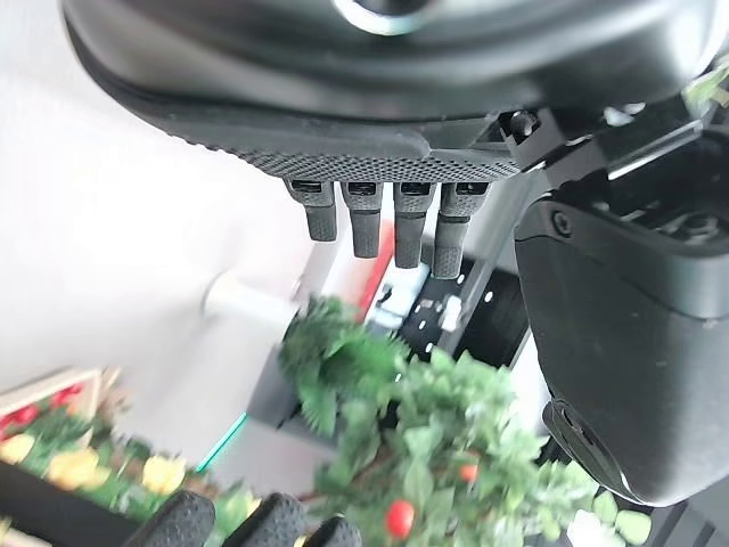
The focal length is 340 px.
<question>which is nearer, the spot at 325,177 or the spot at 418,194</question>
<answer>The spot at 325,177 is closest.</answer>
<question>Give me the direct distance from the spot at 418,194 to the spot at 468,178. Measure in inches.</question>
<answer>roughly 1.8 inches</answer>
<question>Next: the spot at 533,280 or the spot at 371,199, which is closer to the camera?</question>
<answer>The spot at 533,280 is nearer the lens.</answer>
